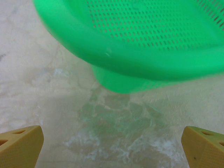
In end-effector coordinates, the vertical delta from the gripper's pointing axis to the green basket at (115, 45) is 61 millimeters up.
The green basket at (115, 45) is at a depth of 54 millimeters.
